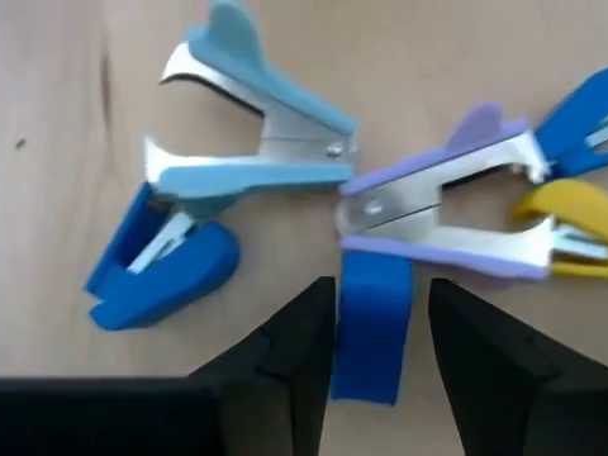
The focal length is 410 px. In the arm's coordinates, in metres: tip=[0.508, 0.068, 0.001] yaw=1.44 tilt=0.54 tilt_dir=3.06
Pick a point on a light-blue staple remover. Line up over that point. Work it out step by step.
Light-blue staple remover: at (305, 142)
Where the gripper would land: (389, 297)
Gap right in the picture ≈ -0.023 m
Gap up in the picture ≈ 0.041 m
Picture right, in the arm's axes = (cos(yaw), sin(yaw)) = (cos(1.44), sin(1.44)) = (0.130, 0.991)
Picture up, in the arm's axes = (-sin(yaw), cos(yaw)) = (-0.991, 0.130)
Move = gap right × picture right + gap up × picture up = -0.023 × (0.130, 0.991) + 0.041 × (-0.991, 0.130) = (-0.044, -0.017) m
Target = tip + move = (0.508, 0.068) + (-0.044, -0.017) = (0.464, 0.051) m
Length of the move = √((-0.044)² + (-0.017)²) = 0.047 m
Lined up to begin with (within 0.02 m)? 0.047 ≥ 0.02, so no
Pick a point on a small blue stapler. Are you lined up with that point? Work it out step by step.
Small blue stapler: at (162, 265)
Where the gripper would land: (389, 297)
Gap right in the picture ≈ -0.059 m
Gap up in the picture ≈ 0.008 m
Picture right, in the arm's axes = (cos(yaw), sin(yaw)) = (cos(1.44), sin(1.44)) = (0.130, 0.991)
Picture up, in the arm's axes = (-sin(yaw), cos(yaw)) = (-0.991, 0.130)
Move = gap right × picture right + gap up × picture up = -0.059 × (0.130, 0.991) + 0.008 × (-0.991, 0.130) = (-0.016, -0.057) m
Target = tip + move = (0.508, 0.068) + (-0.016, -0.057) = (0.492, 0.011) m
Length of the move = √((-0.016)² + (-0.057)²) = 0.059 m
Lined up (within 0.02 m)? 0.059 ≥ 0.02, so no
